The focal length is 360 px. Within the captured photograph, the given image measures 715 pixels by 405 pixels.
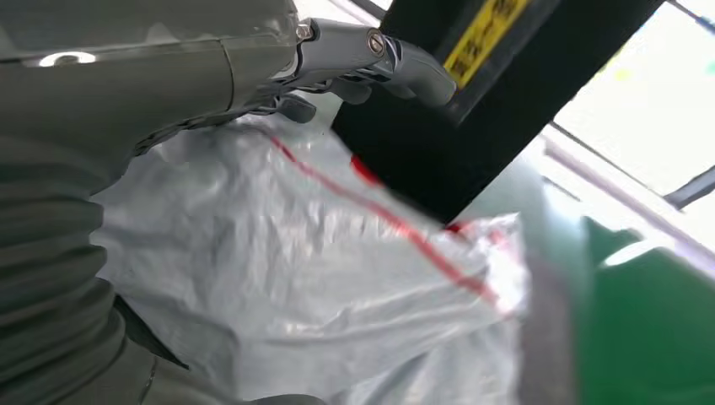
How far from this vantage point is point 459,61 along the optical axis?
0.250 metres

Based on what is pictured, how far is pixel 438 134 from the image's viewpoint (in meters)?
0.278

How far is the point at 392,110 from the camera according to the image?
0.280m
